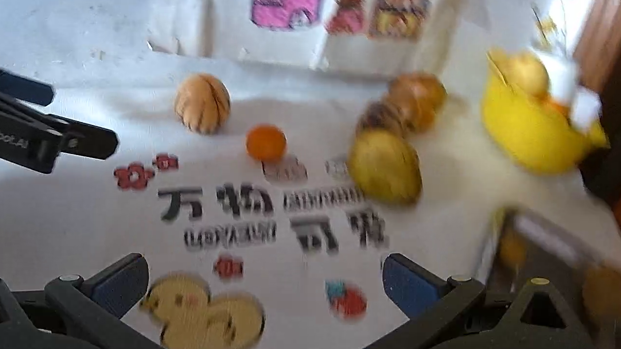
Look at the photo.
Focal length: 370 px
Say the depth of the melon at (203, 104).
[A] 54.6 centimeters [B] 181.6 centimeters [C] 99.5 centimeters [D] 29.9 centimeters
[D]
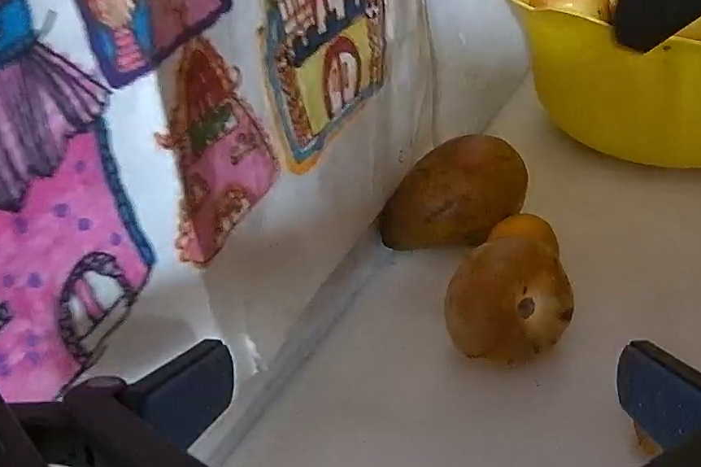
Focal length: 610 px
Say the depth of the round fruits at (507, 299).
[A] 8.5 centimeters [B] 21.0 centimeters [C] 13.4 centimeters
[B]
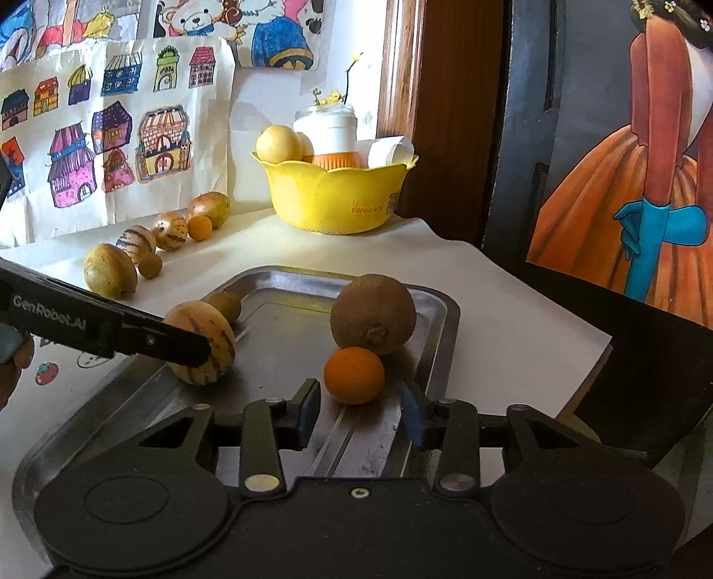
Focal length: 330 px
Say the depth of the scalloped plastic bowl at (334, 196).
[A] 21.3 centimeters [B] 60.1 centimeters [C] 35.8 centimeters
[C]
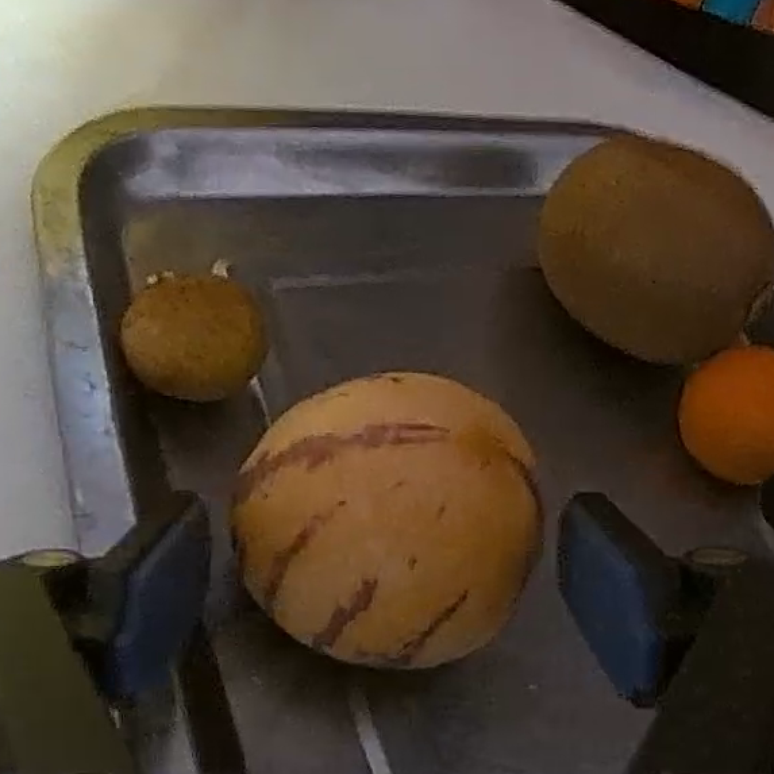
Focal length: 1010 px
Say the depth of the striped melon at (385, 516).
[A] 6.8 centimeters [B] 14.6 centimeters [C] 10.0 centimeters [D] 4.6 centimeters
[B]
